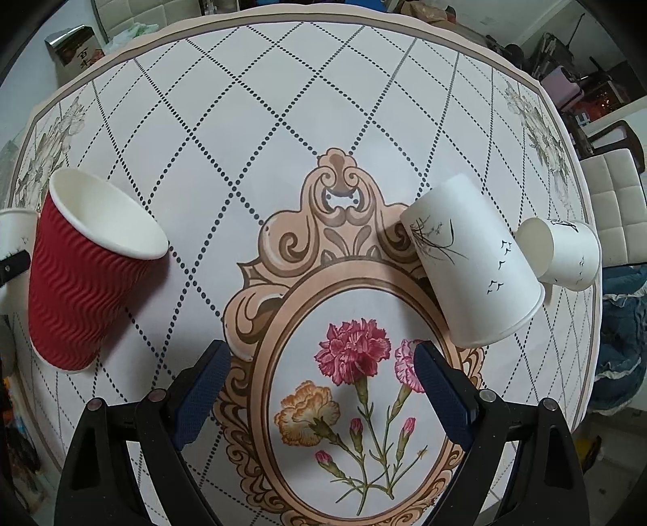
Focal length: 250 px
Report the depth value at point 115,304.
About 3.8 in.
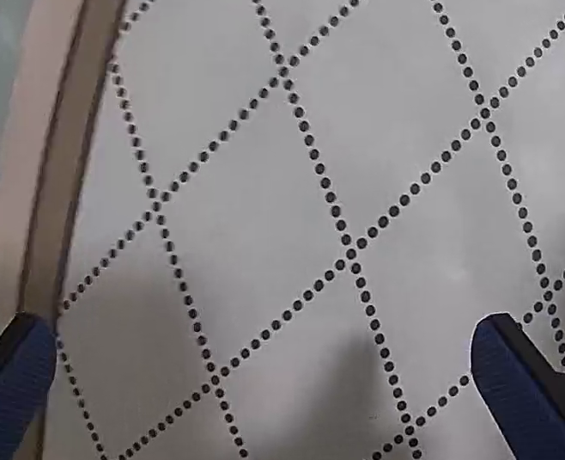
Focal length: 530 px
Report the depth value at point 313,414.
About 6.7 in.
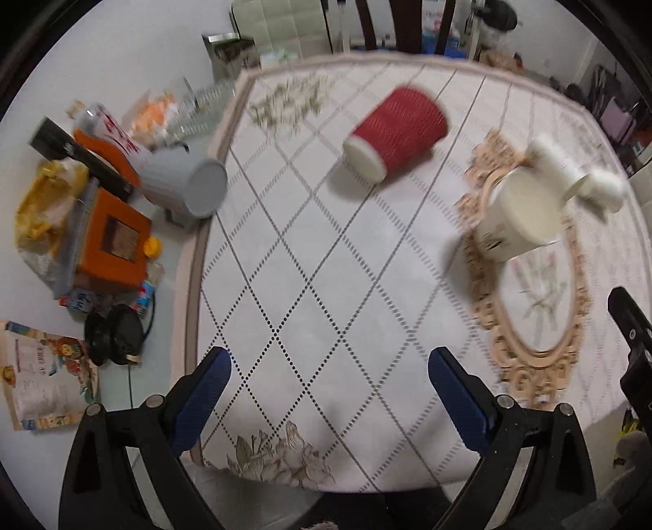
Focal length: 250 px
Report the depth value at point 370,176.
About 10.3 in.
